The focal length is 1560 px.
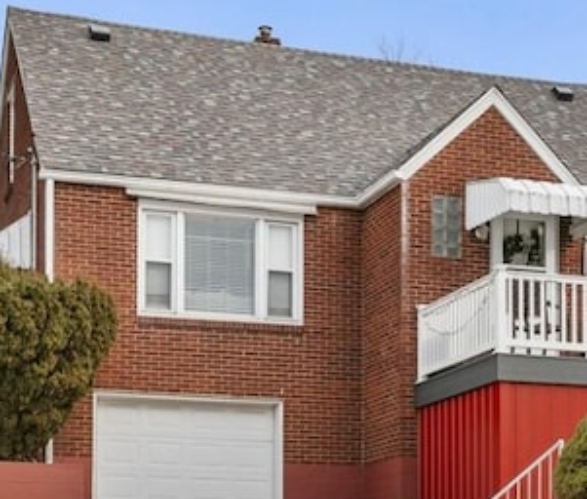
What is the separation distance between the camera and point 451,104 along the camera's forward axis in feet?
76.9

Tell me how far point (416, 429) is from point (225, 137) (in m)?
4.84

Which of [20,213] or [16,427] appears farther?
[20,213]

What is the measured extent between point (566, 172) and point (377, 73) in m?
5.33

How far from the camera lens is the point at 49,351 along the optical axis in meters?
17.4

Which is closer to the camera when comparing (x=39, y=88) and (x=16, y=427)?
(x=16, y=427)

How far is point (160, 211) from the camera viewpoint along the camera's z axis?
19.5 metres

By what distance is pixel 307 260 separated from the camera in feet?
65.5

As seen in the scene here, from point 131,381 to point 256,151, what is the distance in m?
3.64

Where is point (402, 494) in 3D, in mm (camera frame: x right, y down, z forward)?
(1303, 2928, 18563)

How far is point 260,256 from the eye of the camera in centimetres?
1976

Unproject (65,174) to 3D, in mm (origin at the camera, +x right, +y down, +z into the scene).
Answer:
(-2725, -898, 18972)

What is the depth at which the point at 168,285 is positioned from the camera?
19420mm

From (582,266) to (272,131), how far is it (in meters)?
4.60

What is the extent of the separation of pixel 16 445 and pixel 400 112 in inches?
318

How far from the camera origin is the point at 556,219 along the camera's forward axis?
1924cm

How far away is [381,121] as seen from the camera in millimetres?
22380

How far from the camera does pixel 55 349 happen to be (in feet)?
57.4

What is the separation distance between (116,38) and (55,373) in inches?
274

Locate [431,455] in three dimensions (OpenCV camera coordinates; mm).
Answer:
(1628, 2424, 18264)

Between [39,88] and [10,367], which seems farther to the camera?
[39,88]
